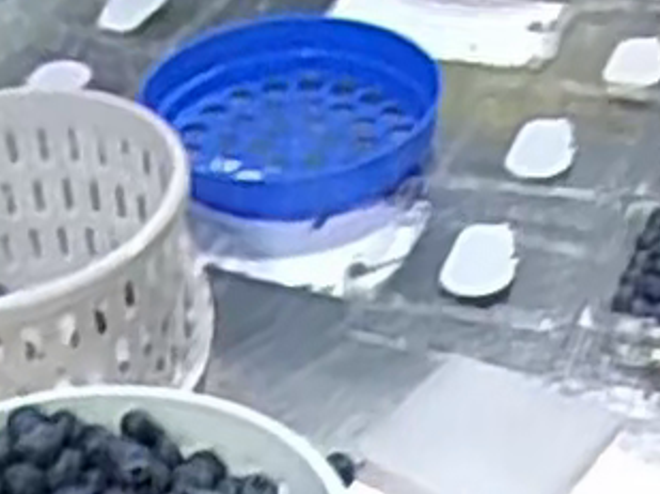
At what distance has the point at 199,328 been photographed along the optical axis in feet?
2.444

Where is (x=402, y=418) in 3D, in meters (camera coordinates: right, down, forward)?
(0.035, 0.083, 0.711)

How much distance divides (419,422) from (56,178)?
238mm

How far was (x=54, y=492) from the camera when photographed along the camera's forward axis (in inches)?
20.75

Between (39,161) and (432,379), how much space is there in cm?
24.0

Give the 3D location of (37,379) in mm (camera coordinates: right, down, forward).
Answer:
(-132, 60, 658)

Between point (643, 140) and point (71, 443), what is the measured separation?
1.450 feet

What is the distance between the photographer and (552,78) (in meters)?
0.973

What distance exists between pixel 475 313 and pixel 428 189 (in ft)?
0.405

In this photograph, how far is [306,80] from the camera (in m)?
0.968

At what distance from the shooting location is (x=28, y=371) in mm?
653

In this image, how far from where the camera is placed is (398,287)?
782mm

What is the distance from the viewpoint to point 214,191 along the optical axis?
2.842 ft

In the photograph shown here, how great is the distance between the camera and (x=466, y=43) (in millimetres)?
1050

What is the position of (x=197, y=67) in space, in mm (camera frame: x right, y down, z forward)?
(-85, -115, 953)

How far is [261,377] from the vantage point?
2.421ft
